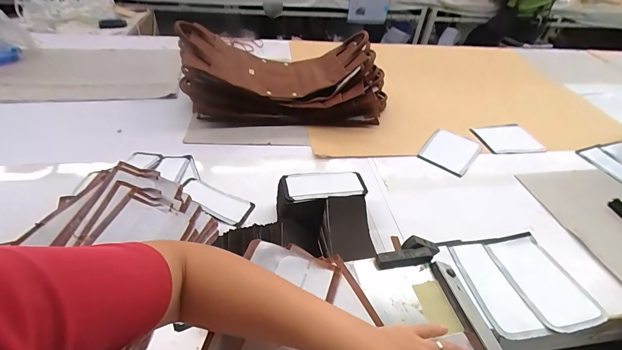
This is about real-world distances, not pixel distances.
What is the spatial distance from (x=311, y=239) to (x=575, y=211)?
0.633 metres

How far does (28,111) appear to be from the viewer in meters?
0.873

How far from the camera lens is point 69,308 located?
0.200 metres

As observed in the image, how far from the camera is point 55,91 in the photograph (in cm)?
95.2

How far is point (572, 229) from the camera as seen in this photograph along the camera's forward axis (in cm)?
67.3

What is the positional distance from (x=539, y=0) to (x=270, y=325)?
8.676ft

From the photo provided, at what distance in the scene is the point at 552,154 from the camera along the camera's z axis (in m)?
0.864

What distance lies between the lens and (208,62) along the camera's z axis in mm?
874

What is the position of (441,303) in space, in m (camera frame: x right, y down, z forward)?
(0.171, 0.169, 0.398)

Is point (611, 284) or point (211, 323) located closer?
point (211, 323)

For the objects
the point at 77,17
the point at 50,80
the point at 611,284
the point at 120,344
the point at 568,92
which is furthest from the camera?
the point at 77,17

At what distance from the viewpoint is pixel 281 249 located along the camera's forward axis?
0.407 meters

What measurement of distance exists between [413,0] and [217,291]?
227.9 centimetres

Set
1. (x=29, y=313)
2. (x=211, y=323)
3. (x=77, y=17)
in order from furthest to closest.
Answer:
(x=77, y=17)
(x=211, y=323)
(x=29, y=313)

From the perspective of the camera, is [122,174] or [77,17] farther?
[77,17]

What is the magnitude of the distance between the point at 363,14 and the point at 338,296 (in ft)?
6.977

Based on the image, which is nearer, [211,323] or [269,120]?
[211,323]

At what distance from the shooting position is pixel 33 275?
184mm

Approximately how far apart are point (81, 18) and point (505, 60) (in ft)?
6.510

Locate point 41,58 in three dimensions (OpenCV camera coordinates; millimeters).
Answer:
(-953, -411, 1076)

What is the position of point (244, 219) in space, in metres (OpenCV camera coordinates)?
(-0.142, 0.094, 0.649)

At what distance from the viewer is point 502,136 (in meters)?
0.902

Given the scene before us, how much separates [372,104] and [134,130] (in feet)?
2.194
